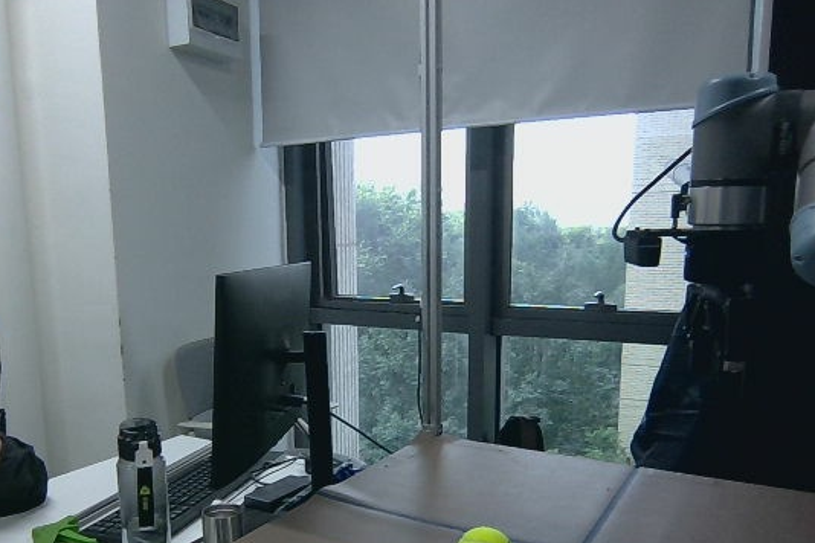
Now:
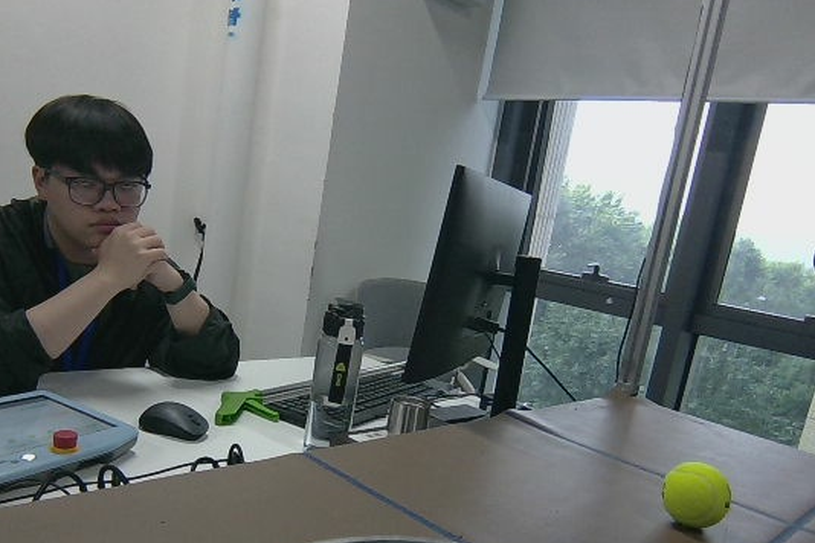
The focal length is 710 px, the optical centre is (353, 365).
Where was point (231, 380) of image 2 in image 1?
[43, 506]
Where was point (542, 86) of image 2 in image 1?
[313, 129]
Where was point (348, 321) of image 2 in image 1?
[142, 443]
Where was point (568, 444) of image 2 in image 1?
[379, 515]
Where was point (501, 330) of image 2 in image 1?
[305, 403]
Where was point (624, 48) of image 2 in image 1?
[380, 86]
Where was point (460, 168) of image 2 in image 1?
[222, 276]
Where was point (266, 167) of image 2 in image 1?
[50, 251]
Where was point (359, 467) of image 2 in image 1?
out of view
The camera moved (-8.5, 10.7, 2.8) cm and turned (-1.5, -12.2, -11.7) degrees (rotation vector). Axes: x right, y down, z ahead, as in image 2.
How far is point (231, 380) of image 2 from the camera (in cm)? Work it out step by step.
In image 1: (43, 506)
Lens distortion: small
With the camera's turn undone = (43, 506) rotated by (1.5, 12.2, 11.7) degrees = (192, 432)
Disparity in y = 432 − 380 = 52 px
Pixels from centre = 432 − 365 = 67 px
Depth = (focal length × move down − pixels from centre × move ahead) ÷ disparity = (710 × 10.7 − 67 × 2.8) ÷ 52 = (7597 − 187.6) ÷ 52 = 7409.4 ÷ 52 = 142.5 cm
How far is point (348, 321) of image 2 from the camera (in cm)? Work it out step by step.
In image 1: (142, 443)
Lens distortion: small
With the camera's turn undone = (142, 443) rotated by (1.5, 12.2, 11.7) degrees = (289, 394)
Disparity in y = 394 − 321 = 73 px
Pixels from centre = 394 − 365 = 29 px
Depth = (focal length × move down − pixels from centre × move ahead) ÷ disparity = (710 × 10.7 − 29 × 2.8) ÷ 73 = (7597 − 81.2) ÷ 73 = 7515.8 ÷ 73 = 103.0 cm
